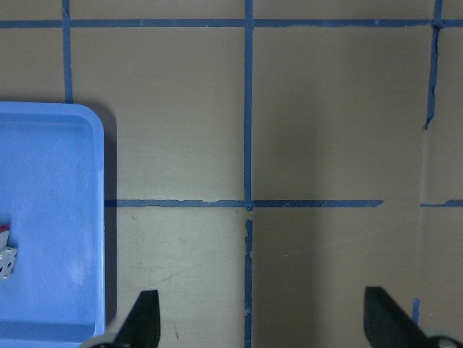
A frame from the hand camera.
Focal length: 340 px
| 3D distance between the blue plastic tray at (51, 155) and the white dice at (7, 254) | 5.8 in |
